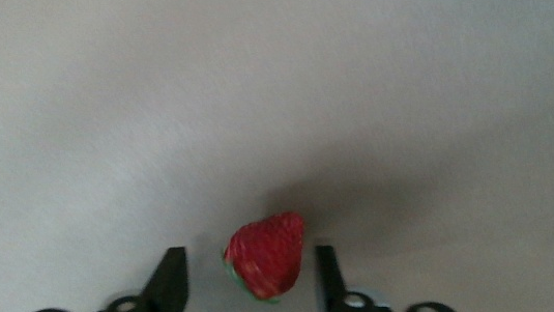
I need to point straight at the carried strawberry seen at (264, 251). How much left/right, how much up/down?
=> 0.2 inches to the right and 0.6 inches up, then it's aligned.
